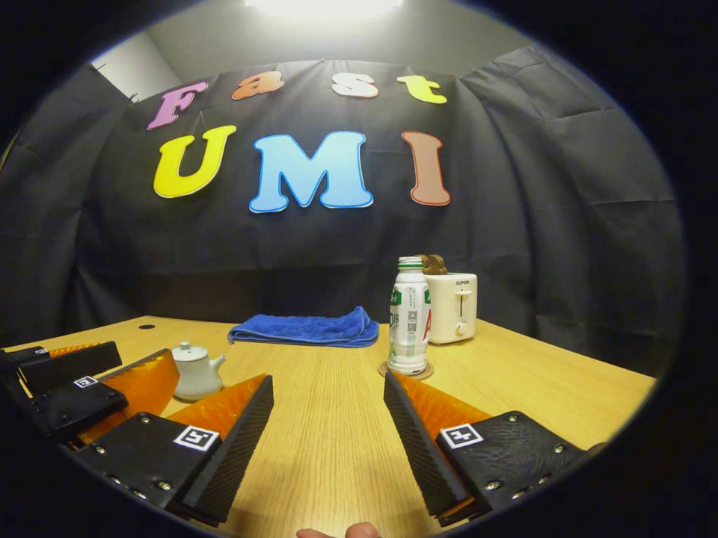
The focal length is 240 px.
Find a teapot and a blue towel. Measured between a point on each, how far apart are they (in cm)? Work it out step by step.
Teapot: pixel (197, 368), depth ≈ 24.1 cm
Blue towel: pixel (347, 331), depth ≈ 54.6 cm
Gap across the image ≈ 20.9 cm
Depth gap = 54.6 - 24.1 = 30.5 cm
Distance = sqrt(gap across the image^2 + depth gap^2) = sqrt(20.9^2 + 30.5^2) = 37.0 cm
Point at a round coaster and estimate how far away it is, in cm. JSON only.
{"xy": [424, 374], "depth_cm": 33.3}
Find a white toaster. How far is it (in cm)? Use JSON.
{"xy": [454, 286], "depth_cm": 44.9}
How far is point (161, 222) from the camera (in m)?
0.696
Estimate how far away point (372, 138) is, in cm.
67.6
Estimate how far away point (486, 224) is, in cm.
66.8
